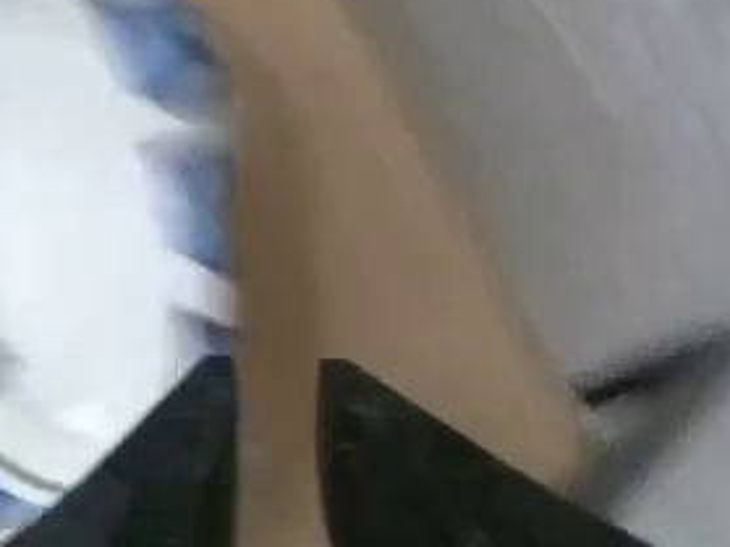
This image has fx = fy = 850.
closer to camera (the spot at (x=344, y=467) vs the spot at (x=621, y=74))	The spot at (x=344, y=467)
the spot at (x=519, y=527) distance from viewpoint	67 millimeters
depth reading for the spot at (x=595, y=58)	278 millimeters
